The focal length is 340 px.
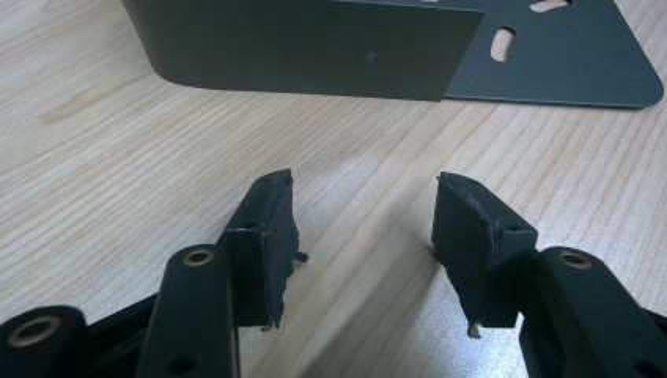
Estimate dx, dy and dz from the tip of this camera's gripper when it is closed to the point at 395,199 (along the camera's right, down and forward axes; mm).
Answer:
(12, -4, 3)

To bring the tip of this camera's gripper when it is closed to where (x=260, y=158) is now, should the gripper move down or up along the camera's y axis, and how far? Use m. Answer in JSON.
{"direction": "up", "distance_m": 0.018}

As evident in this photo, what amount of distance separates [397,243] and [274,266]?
0.162 feet

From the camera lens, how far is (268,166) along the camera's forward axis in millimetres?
119

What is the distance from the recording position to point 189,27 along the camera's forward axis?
0.361 ft

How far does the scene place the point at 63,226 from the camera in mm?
105

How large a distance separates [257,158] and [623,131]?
0.147m

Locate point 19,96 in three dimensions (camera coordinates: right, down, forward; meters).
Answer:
(-0.116, -0.034, 0.125)

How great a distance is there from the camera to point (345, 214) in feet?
0.371

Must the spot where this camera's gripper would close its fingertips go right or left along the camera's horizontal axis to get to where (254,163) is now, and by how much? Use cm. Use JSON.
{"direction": "left", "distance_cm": 3.7}

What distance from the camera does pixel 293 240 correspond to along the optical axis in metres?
0.097

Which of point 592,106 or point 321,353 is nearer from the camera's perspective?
point 321,353

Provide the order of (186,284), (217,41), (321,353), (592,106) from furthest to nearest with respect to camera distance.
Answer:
(592,106) > (217,41) > (321,353) > (186,284)

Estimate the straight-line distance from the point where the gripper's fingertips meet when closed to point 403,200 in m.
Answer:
0.015

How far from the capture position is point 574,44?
0.158 m

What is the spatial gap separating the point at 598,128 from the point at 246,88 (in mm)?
143

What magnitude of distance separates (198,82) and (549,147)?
0.453 feet

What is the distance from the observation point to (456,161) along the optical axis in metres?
0.126

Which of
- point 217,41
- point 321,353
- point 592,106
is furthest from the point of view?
point 592,106

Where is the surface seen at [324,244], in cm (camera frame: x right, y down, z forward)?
(-0.3, 1.7, 10.8)

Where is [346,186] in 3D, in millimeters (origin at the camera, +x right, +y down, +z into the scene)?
(5, -1, 118)

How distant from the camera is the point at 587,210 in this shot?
120mm

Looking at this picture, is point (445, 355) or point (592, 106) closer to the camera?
point (445, 355)

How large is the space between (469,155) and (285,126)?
70mm

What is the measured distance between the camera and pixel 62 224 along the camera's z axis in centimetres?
10.5

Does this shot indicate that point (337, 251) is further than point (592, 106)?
No

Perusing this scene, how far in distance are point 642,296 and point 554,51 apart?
108 mm
